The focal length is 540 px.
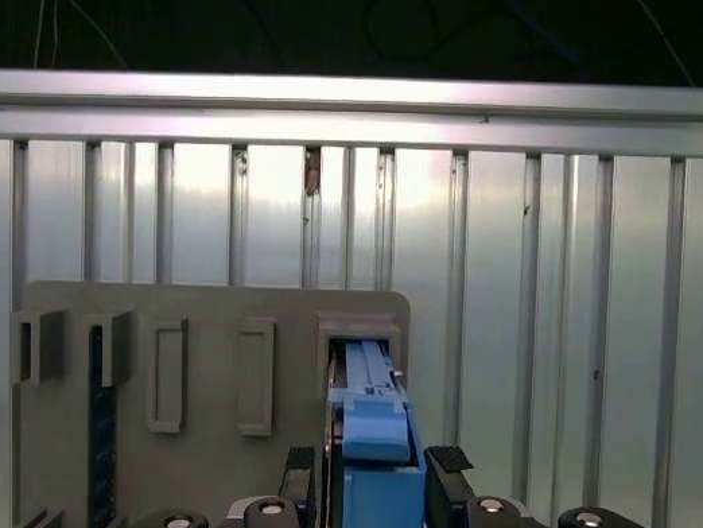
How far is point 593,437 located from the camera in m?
0.300

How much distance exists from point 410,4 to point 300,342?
1006 mm

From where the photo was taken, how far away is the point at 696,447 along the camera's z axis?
0.299 meters

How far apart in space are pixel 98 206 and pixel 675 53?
3.993 ft

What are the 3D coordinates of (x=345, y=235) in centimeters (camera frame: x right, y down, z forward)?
(-0.3, -1.6, 29.4)

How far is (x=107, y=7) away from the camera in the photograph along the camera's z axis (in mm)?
1093

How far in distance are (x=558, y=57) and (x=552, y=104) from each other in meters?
0.936

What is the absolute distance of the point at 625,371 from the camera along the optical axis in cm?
29.8

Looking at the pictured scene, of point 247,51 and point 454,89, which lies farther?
point 247,51

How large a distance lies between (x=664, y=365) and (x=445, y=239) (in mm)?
142

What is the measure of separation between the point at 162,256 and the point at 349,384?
161mm

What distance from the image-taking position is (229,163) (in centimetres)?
28.9

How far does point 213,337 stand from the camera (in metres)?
0.283

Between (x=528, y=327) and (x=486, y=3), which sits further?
(x=486, y=3)

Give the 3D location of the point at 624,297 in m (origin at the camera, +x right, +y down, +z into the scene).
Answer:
(0.150, 0.018, 0.296)

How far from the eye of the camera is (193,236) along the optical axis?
0.950 feet

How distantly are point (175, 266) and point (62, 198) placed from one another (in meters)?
0.072

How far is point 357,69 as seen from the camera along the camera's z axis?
1.101 m

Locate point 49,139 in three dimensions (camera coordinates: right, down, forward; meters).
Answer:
(-0.165, -0.068, 0.286)

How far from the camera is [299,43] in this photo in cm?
109.7

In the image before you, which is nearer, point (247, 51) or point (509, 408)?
point (509, 408)
